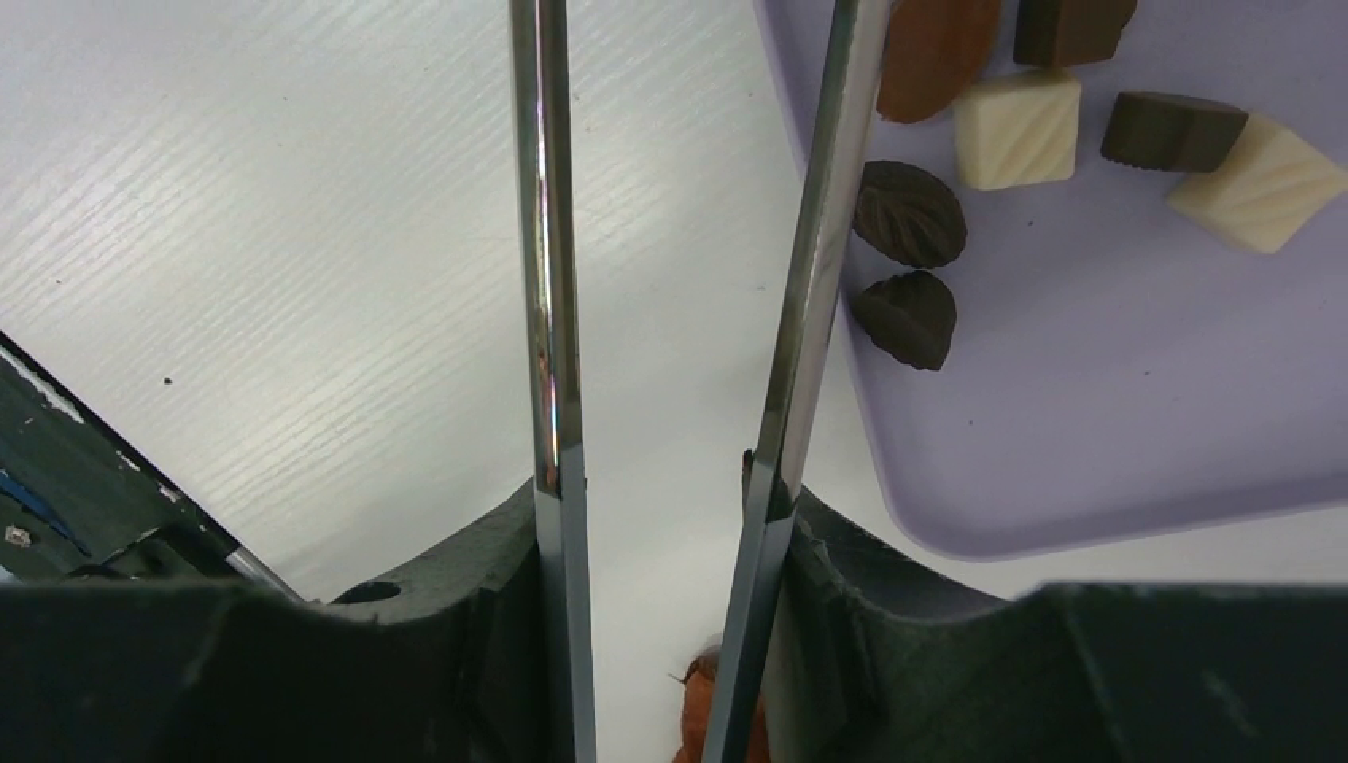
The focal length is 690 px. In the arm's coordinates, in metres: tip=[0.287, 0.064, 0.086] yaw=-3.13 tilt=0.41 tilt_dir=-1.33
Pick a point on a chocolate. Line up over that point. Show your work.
Chocolate: pixel (1172, 134)
Spot straight below the gripper: (689, 319)
Error right in the image ~ 0.114 m
Error up in the image ~ 0.063 m
Image right, in the arm's axes = (cos(yaw), sin(yaw)) = (cos(-3.13), sin(-3.13)) = (-1.000, -0.012)
Image up, in the arm's axes = (-sin(yaw), cos(yaw)) = (0.012, -1.000)
Move = error right * image right + error up * image up = 0.114 * (-1.000, -0.012) + 0.063 * (0.012, -1.000) = (-0.113, -0.064) m
Target = tip + move = (0.287, 0.064) + (-0.113, -0.064) = (0.174, 0.000) m
Length of the move = sqrt((-0.113)**2 + (-0.064)**2) = 0.130 m
Lined up before moving (within 0.02 m)? 0.130 >= 0.02, so no
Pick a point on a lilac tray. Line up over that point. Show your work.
Lilac tray: pixel (1131, 412)
Spot straight below the gripper: (689, 319)
Error right in the image ~ 0.140 m
Error up in the image ~ -0.023 m
Image right, in the arm's axes = (cos(yaw), sin(yaw)) = (cos(-3.13), sin(-3.13)) = (-1.000, -0.012)
Image up, in the arm's axes = (-sin(yaw), cos(yaw)) = (0.012, -1.000)
Move = error right * image right + error up * image up = 0.140 * (-1.000, -0.012) + (-0.023) * (0.012, -1.000) = (-0.140, 0.021) m
Target = tip + move = (0.287, 0.064) + (-0.140, 0.021) = (0.147, 0.085) m
Length of the move = sqrt((-0.140)**2 + 0.021**2) = 0.142 m
Lined up before moving (within 0.02 m)? 0.142 >= 0.02, so no
